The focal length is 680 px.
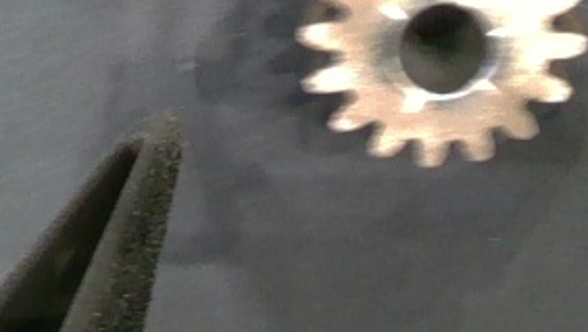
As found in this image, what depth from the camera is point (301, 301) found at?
0.163m

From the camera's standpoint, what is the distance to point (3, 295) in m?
0.083

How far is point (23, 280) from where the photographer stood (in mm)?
85

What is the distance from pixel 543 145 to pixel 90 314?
0.093 meters

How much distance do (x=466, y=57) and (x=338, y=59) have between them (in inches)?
0.79

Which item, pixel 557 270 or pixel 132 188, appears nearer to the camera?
pixel 132 188

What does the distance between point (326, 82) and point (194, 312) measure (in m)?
0.084

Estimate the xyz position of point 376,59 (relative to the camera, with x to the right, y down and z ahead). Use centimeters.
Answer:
(1.3, -1.6, 10.3)

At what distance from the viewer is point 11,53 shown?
13.5 centimetres

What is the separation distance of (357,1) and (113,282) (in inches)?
2.04

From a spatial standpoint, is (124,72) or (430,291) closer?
(124,72)

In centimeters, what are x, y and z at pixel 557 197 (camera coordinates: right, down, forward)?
(5.6, 0.7, 14.0)

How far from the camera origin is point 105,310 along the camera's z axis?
0.083 m

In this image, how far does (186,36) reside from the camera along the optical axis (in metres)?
0.129

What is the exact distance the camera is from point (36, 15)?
0.130 m

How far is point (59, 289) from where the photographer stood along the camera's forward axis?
0.291 feet

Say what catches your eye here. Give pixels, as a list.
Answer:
- smaller gear (445,32)

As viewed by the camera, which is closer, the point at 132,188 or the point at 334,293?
the point at 132,188
